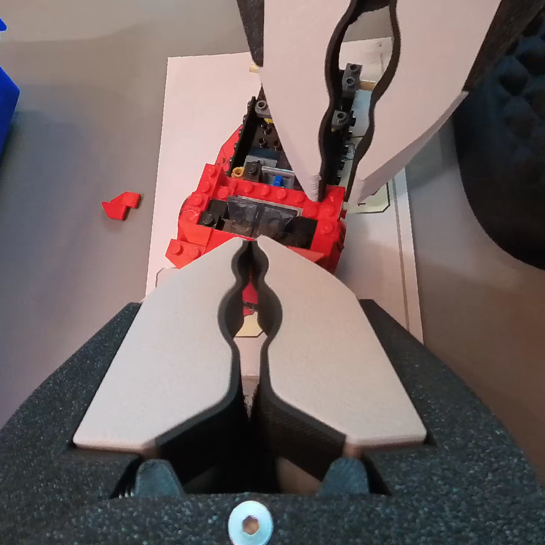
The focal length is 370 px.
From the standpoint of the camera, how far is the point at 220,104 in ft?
0.681

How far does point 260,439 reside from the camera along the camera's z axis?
155 mm

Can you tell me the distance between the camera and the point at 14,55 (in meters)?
0.234

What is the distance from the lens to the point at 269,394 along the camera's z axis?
0.072 meters

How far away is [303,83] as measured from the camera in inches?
4.79

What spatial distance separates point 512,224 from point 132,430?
0.166m

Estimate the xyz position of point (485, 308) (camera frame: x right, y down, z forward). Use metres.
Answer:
(0.090, 0.015, 0.165)

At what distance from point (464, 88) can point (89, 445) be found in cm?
13.3

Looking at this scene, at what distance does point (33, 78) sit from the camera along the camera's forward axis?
22.7 centimetres

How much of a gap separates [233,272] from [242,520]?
0.064 meters

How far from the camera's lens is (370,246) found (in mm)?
176

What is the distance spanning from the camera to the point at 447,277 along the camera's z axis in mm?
170

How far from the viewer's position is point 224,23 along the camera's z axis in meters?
0.224

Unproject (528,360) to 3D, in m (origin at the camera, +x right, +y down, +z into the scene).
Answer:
(0.102, 0.035, 0.158)

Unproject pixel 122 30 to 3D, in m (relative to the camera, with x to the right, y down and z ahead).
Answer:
(-0.098, -0.155, 0.231)
